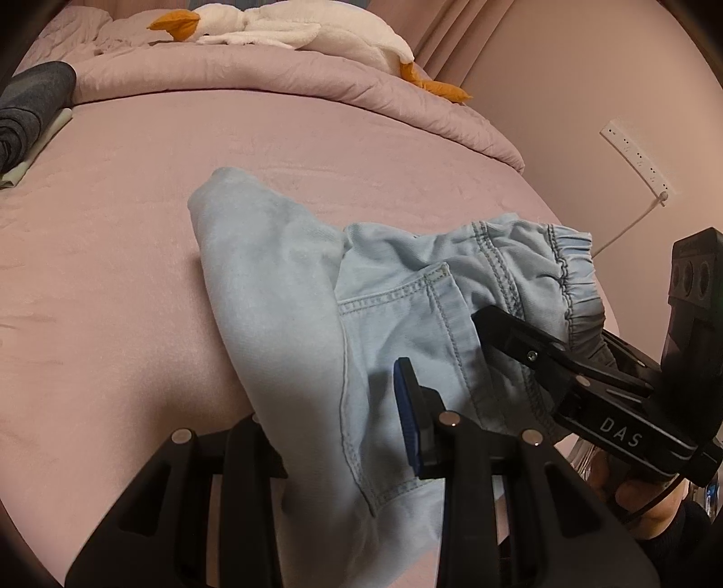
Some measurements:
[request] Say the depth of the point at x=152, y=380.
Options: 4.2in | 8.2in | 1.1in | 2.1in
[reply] 4.2in
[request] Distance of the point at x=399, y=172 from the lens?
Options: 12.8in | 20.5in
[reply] 12.8in
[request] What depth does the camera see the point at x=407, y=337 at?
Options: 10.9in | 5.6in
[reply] 5.6in
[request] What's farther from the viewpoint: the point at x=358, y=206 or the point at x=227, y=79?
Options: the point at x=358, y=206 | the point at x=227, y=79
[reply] the point at x=227, y=79
